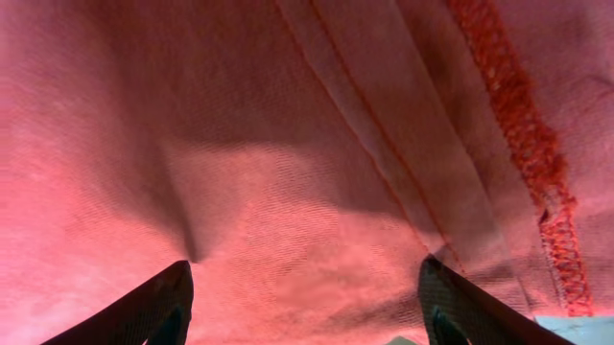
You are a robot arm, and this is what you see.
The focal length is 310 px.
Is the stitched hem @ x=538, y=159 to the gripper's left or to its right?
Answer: Right
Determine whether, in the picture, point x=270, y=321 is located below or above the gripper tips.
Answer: Below
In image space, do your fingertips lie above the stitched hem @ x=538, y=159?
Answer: No
